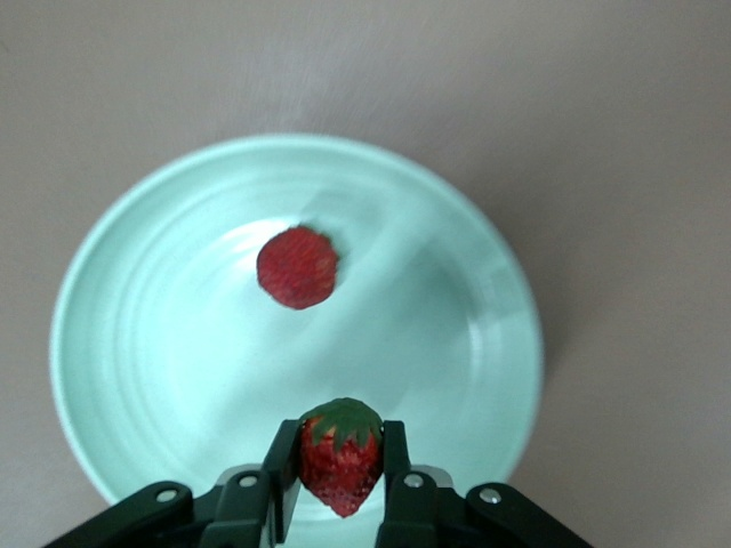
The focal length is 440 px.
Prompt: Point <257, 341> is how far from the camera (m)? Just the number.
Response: 0.197

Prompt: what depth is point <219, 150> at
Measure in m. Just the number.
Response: 0.165

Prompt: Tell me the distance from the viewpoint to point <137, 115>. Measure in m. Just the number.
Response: 0.180

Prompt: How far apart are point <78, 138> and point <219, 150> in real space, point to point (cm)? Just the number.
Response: 6.7

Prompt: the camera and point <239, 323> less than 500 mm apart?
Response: yes

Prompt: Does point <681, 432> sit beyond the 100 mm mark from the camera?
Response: yes

